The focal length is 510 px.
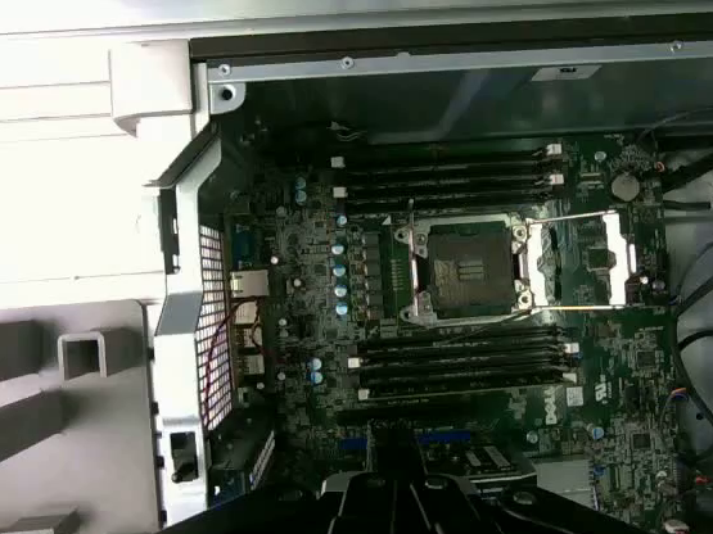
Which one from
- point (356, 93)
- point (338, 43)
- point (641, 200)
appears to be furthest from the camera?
point (641, 200)

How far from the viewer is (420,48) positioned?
0.209m

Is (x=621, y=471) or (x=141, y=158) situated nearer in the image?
(x=141, y=158)

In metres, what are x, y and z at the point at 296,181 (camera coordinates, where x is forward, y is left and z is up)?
(0.354, 0.042, 0.059)

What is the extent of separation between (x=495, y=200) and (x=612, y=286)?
9.6 centimetres

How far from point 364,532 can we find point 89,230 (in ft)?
1.158

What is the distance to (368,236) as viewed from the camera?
351mm

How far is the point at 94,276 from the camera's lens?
14.63 inches

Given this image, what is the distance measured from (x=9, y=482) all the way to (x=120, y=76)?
0.318 m

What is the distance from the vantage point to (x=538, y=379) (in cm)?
34.8

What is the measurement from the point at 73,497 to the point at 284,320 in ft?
0.666

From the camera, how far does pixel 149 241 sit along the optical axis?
0.220 meters

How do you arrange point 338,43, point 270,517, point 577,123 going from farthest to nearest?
1. point 577,123
2. point 338,43
3. point 270,517

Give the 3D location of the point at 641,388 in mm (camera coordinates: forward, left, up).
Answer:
(356, -204, -87)

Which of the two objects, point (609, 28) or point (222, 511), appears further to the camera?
point (609, 28)

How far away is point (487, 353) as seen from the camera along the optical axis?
13.91 inches

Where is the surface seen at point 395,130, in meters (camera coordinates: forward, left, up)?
(0.335, -0.025, 0.090)

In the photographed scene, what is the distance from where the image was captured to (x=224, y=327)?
31.1cm

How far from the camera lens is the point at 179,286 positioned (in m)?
0.218

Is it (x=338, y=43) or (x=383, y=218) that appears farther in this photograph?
(x=383, y=218)

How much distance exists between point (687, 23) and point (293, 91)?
0.170 metres

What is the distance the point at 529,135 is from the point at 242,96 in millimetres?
227

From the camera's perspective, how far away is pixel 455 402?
1.165 ft
